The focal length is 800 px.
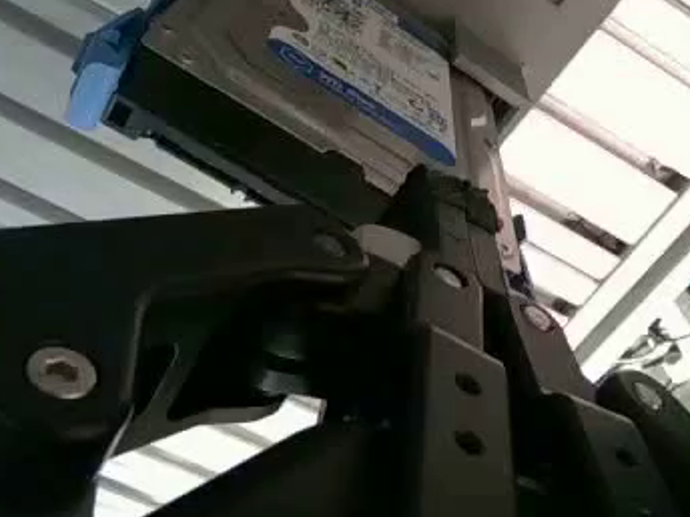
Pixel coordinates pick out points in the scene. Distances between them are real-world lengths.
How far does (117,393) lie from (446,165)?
0.15m

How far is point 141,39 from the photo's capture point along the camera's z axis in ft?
0.56

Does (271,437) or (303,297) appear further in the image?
(271,437)

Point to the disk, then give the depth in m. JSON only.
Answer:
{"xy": [333, 61], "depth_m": 0.217}

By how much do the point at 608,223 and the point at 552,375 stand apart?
0.864ft

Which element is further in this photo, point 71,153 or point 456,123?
point 71,153

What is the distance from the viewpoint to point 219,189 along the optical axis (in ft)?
1.18

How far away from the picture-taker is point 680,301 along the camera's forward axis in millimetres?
1332

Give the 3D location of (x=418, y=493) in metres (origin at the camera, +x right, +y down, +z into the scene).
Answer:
(0.007, 0.022, 0.073)

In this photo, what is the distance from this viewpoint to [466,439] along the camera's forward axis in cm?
8.5

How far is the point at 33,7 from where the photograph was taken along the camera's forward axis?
32.2 centimetres

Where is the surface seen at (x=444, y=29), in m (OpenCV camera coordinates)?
(0.038, -0.088, 0.303)

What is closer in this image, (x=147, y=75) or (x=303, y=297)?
(x=303, y=297)

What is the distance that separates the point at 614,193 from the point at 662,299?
0.210 ft

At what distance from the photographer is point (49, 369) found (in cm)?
7.4

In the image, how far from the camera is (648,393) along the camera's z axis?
11.7 cm

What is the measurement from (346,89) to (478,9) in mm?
115

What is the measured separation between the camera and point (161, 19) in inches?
6.97
